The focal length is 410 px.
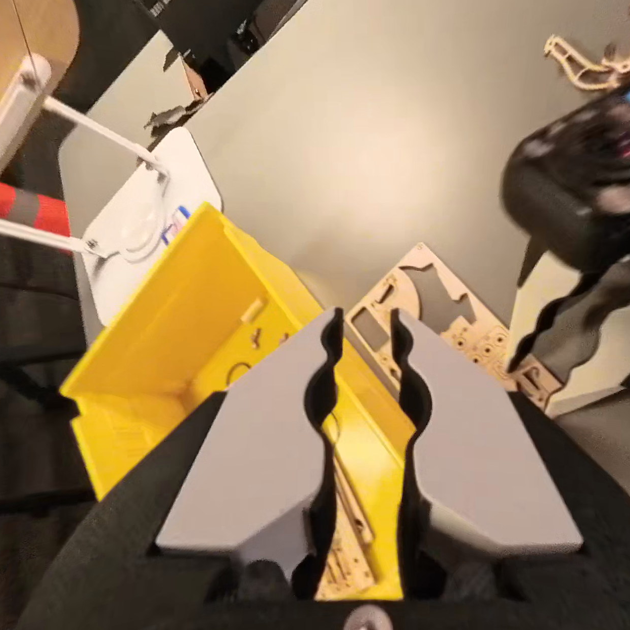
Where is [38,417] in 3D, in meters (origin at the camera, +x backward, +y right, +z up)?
(-1.943, -1.182, -0.469)

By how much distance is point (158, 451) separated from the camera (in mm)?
83

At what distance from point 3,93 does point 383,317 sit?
0.35 m

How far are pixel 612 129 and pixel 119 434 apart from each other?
0.39 metres

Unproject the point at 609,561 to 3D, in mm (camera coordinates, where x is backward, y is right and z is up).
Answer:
(-52, 44, -37)

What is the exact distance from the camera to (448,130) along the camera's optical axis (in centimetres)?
33.6

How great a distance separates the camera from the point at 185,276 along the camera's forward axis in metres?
0.35

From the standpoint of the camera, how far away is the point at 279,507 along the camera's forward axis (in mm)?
68

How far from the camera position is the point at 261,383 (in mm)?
99

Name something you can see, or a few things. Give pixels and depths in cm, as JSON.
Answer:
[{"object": "grey table", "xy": [360, 105], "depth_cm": 39.6}, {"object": "wooden parts sheet", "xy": [465, 326], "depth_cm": 29.0}, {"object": "pale wooden strip", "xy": [350, 536], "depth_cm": 29.0}, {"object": "yellow bin", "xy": [182, 342], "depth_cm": 39.8}]

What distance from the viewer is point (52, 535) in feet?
5.79

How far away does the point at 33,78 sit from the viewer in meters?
0.37

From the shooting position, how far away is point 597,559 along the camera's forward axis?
0.173 ft
